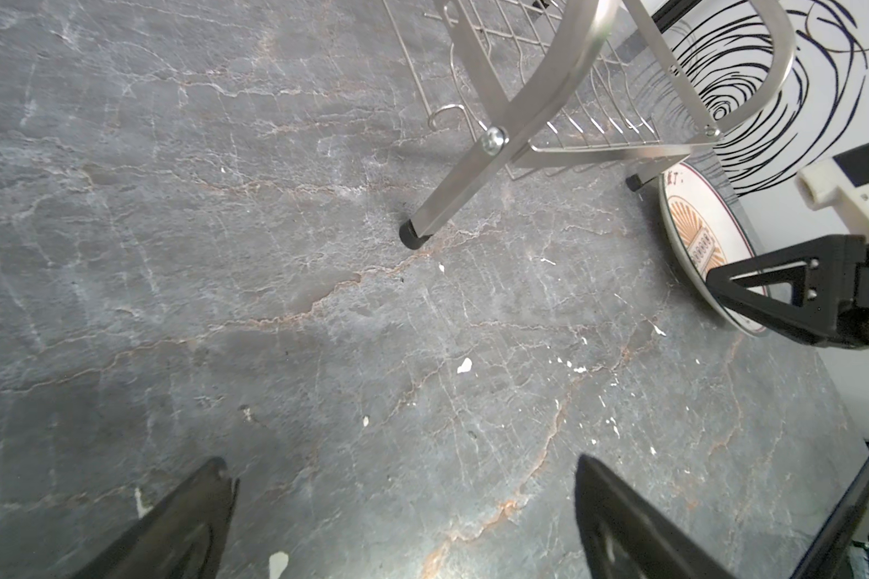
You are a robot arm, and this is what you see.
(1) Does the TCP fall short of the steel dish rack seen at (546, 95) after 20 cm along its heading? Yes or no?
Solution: no
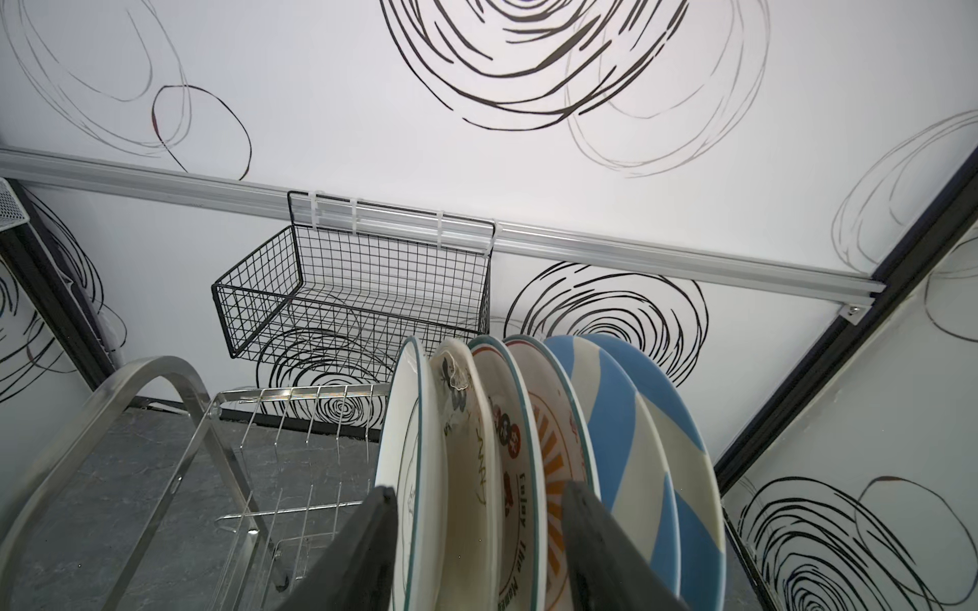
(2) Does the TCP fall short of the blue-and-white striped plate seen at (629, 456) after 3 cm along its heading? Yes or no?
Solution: yes
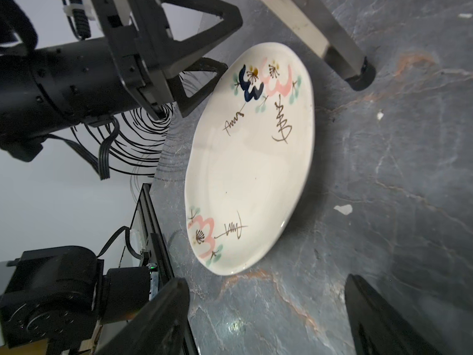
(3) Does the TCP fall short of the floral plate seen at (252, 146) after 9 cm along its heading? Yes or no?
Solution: yes
